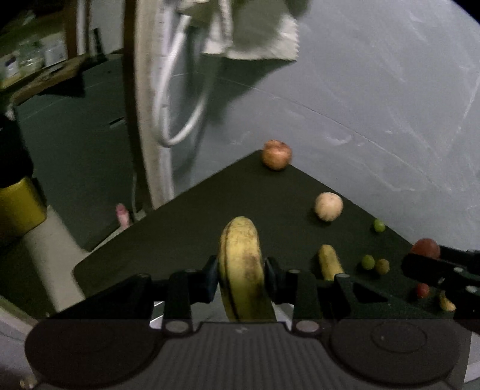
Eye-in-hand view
[request] how far the reddish apple near (276, 154) from the dark table near (186, 240)
In cm, please. Tell me briefly.
[reply] About 24.4 cm.
[request] Planning a pinch grasp on the reddish apple near (276, 154): how wide is it, in cm? Tell me briefly.
[reply] Maybe 6.4 cm.
[request] Which lies at a shorter distance from the camera: the cloth near (255, 39) or the spotted yellow banana near (240, 264)? Tell me briefly.
[reply] Closer: the spotted yellow banana
[request] Can you tell me whether the reddish apple near (276, 154) or the pale round fruit near (328, 206) is closer to the camera? Tell me briefly.
[reply] I'd say the pale round fruit.
